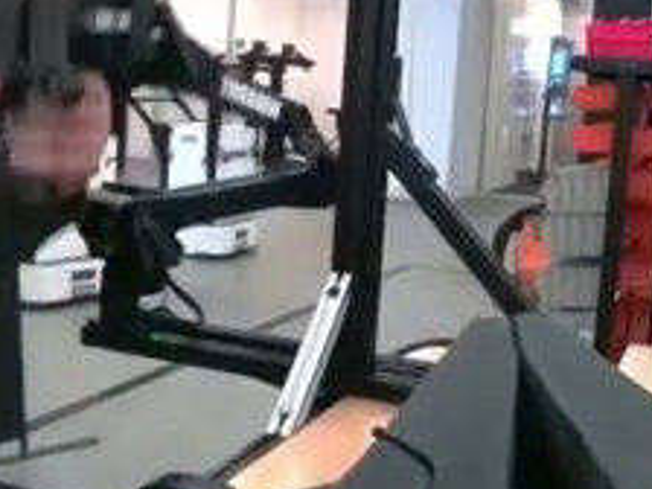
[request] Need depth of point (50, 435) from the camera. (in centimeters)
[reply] Approximately 268.3 cm
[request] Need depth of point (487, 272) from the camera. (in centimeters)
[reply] Approximately 76.7 cm
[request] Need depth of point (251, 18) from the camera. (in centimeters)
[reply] Approximately 491.9 cm
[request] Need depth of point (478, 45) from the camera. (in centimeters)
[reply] Approximately 488.8 cm
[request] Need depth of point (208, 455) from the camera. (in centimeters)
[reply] Approximately 260.2 cm
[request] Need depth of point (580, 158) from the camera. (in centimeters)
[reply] Approximately 262.2 cm
